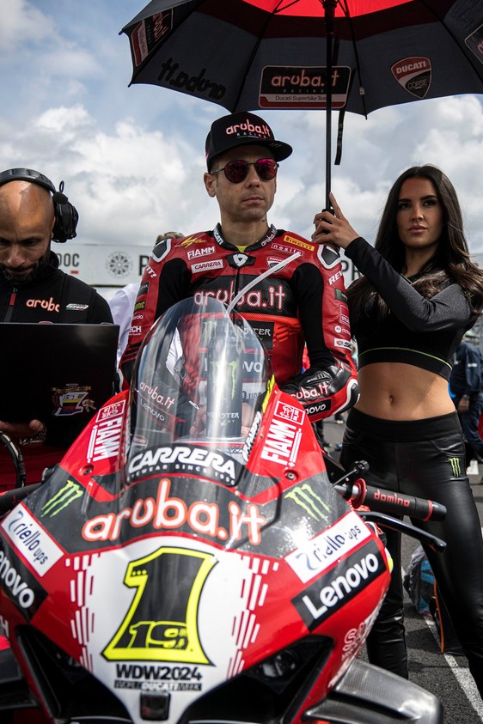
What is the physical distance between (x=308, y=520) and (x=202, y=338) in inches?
20.8

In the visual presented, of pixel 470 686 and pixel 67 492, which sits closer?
pixel 67 492

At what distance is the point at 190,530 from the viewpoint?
126 cm

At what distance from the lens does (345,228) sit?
268 centimetres

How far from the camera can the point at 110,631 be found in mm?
1166

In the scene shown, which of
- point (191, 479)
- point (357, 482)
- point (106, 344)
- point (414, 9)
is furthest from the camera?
point (414, 9)

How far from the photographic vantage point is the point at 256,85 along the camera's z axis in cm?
360

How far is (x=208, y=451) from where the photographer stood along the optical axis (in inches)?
57.2

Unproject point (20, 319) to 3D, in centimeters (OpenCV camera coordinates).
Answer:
(-84, -16, 266)

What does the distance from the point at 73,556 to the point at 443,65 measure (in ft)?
10.0

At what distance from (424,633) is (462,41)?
3436 mm

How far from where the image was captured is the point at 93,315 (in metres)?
2.80

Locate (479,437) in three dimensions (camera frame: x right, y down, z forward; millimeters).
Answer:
(3211, 1022, 9385)

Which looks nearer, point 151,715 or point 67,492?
point 151,715

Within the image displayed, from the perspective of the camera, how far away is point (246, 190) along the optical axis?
2.66 m

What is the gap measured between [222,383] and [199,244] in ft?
4.01

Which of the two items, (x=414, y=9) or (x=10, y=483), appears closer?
(x=10, y=483)

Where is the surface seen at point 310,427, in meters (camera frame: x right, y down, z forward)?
(0.18, 0.17, 1.80)

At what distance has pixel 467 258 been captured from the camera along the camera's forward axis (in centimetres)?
279

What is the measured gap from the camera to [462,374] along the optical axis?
9.17 metres

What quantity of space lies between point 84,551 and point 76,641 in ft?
0.56

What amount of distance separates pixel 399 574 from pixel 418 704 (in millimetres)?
1320

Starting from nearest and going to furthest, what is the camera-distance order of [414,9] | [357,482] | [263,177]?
[357,482], [263,177], [414,9]
